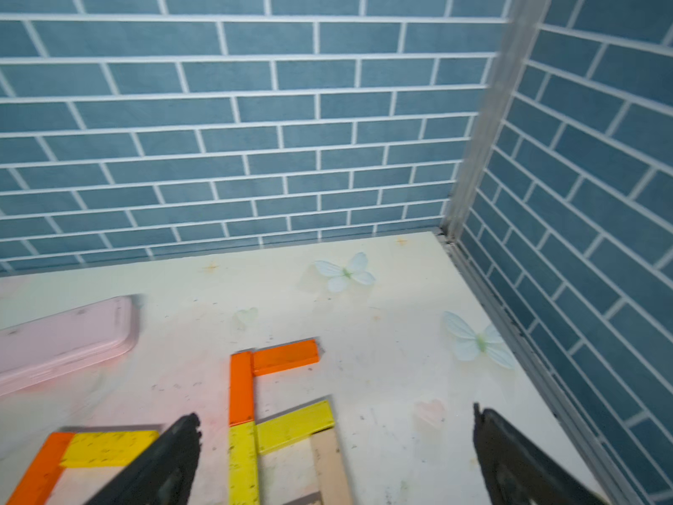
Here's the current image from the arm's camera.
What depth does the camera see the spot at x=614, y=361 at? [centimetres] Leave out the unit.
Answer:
35.6
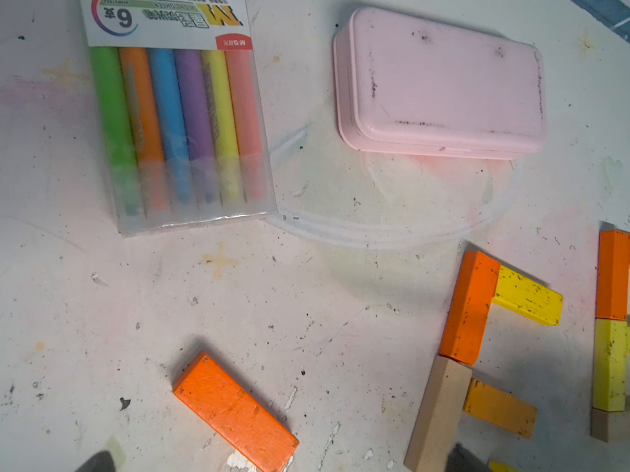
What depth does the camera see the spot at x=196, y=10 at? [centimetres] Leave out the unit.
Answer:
20.9
